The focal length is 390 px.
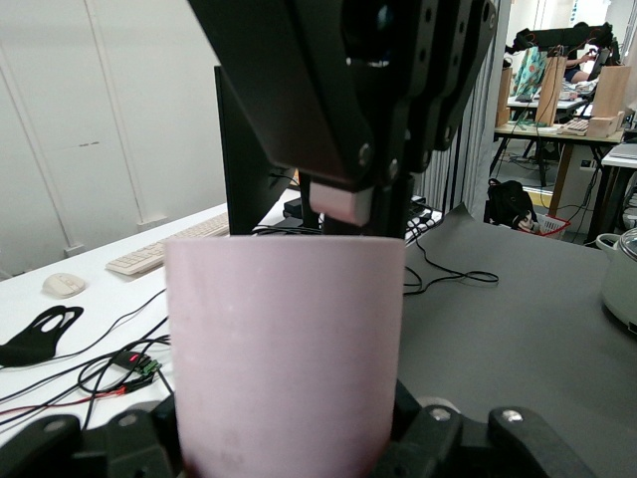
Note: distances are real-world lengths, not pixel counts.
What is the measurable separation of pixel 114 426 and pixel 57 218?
222.3 centimetres

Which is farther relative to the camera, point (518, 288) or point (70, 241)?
point (70, 241)

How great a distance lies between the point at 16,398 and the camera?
0.611 meters

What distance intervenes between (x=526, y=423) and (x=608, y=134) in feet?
8.523

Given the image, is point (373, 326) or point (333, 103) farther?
point (333, 103)

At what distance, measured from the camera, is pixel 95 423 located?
56.1 centimetres

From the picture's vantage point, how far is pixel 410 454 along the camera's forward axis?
89mm

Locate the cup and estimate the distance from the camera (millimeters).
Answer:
[285, 348], 78 millimeters

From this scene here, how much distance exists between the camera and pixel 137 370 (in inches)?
25.50

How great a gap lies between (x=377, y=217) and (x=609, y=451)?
0.544 m

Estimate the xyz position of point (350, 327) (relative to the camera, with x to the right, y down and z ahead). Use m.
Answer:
(0.006, 0.018, 0.082)

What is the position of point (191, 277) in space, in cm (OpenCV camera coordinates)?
(-2.8, 0.7, 8.2)

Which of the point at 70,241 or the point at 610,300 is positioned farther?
the point at 70,241

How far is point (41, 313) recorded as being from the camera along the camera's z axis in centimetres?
82.1

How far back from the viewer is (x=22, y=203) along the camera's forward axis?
178.9 cm

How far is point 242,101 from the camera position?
12.3 cm

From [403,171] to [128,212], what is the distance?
2.331 meters

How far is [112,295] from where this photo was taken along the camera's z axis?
0.879 meters
